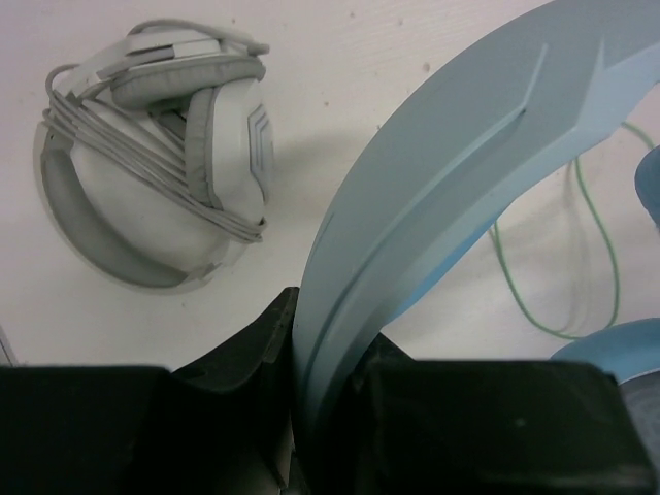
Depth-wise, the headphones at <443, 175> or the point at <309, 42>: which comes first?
Closer: the headphones at <443, 175>
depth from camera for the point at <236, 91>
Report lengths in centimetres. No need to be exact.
It's roughly 29 cm from the lens.
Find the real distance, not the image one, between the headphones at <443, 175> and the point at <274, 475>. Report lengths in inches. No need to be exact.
~3 in
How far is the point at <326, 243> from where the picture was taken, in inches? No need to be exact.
I'd say 4 in.
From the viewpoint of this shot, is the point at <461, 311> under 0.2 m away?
no
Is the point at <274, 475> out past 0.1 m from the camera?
no
